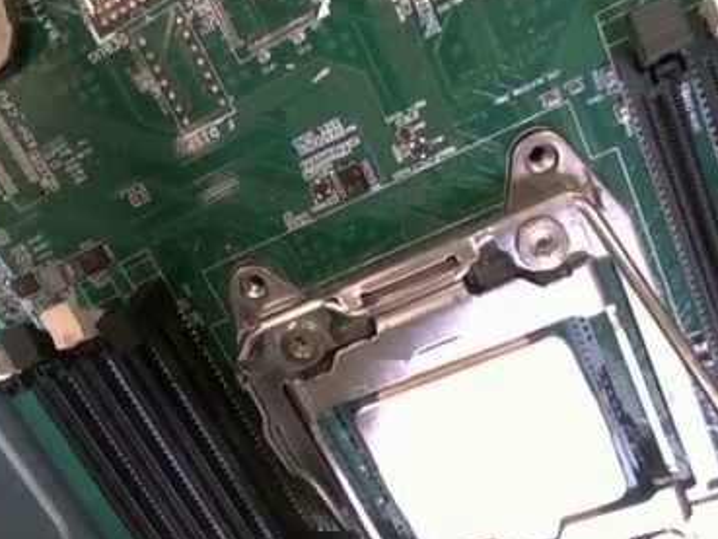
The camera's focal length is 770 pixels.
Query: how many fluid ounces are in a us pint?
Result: 16 fluid ounces
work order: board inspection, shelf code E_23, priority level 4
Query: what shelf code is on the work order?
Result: the shelf code is E_23.
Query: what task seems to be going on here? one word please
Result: assembly
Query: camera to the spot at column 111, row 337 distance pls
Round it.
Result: 13 centimetres
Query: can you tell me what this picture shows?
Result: it's a close-up of a green computer motherboard with a processor in a metal-framed socket and long dark slots on either side.
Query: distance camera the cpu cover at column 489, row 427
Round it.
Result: 15 centimetres
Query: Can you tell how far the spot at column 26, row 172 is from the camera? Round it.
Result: 14 centimetres
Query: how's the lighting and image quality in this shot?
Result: a bit soft, with blown-out glare
